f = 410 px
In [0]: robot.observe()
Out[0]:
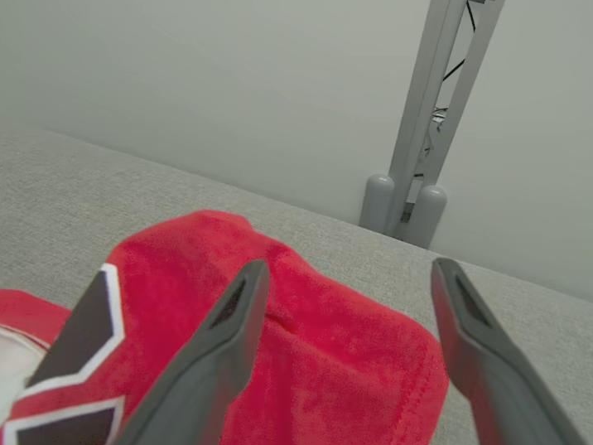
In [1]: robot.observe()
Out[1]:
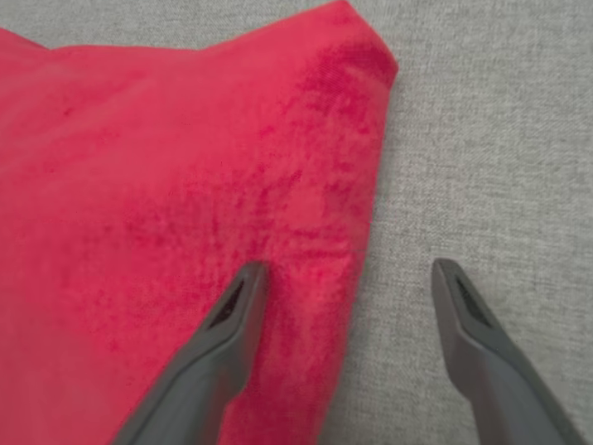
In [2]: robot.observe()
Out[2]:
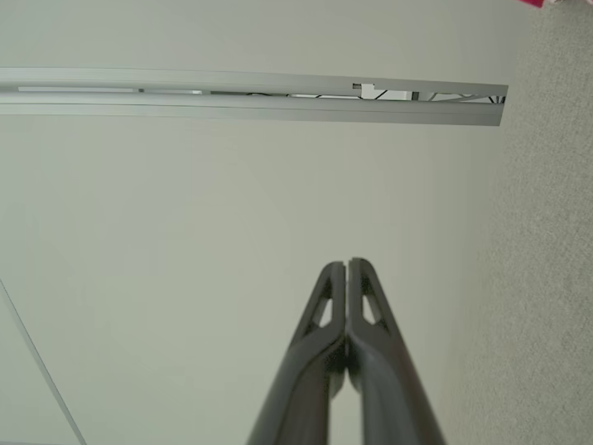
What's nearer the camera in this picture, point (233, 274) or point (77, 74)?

Point (77, 74)

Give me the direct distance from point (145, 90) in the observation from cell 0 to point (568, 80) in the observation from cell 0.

583 millimeters

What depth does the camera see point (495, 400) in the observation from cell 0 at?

64 millimeters

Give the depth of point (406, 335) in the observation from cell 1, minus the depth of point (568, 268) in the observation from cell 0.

-425 millimeters

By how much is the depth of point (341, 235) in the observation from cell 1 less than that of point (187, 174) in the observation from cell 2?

676 millimeters

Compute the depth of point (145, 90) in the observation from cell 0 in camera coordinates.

667 millimeters

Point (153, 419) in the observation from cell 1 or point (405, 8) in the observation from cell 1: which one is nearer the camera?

Point (153, 419) in the observation from cell 1

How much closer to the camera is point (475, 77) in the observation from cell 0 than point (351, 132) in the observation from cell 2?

255 millimeters

